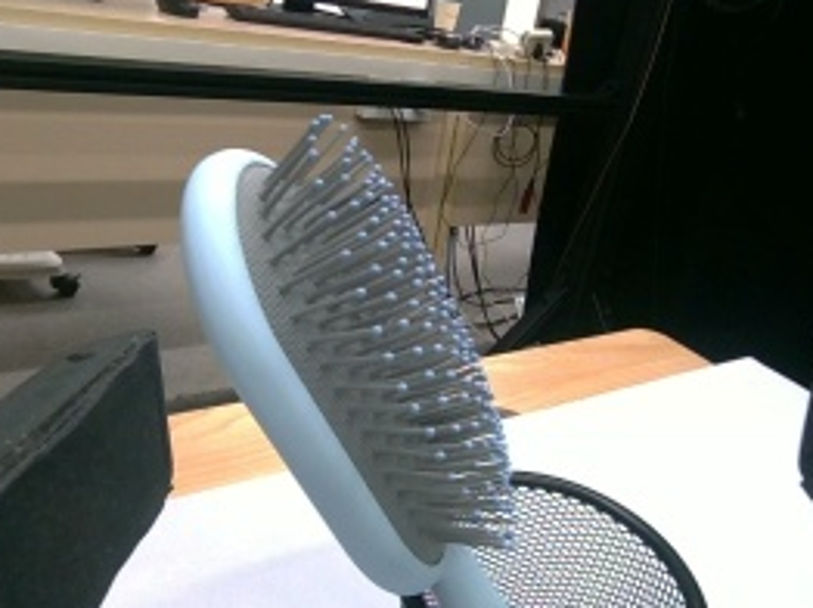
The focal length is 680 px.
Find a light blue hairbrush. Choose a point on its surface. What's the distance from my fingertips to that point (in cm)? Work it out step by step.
Where the fingertips would meet: at (471, 358), depth: about 11.4 cm
Light blue hairbrush: at (333, 321), depth: about 12.9 cm
Ahead = object depth - fingertip depth = 12.9 - 11.4 = 1.5 cm
Right of the fingertips: about -2.5 cm
Down from the fingertips: about -0.6 cm
Total distance = sqrt(ahead^2 + right^2 + down^2) = sqrt(1.5^2 + (-2.5)^2 + (-0.6)^2) = 3.0 cm
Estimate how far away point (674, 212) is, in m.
1.48
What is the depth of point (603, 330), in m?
1.57
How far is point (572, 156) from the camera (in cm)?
140.9
